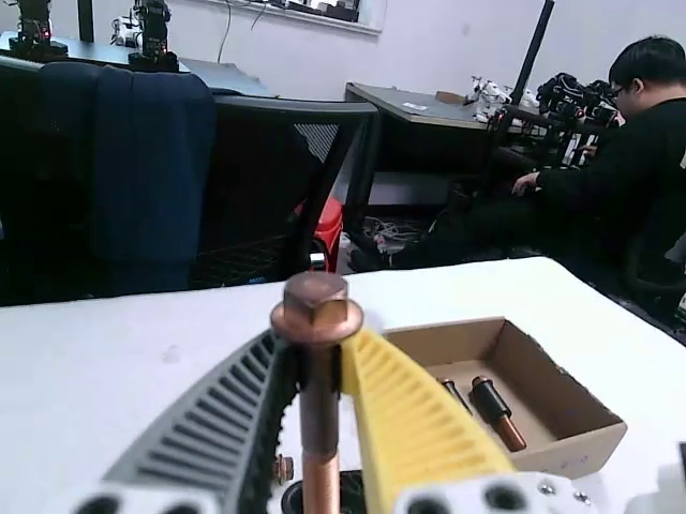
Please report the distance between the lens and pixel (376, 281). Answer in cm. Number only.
61.2
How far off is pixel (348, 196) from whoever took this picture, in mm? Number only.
2010
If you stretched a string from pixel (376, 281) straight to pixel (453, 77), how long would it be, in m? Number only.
1.965
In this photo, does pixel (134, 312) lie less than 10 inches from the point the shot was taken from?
Nope.
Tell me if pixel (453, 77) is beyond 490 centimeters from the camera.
Nope.
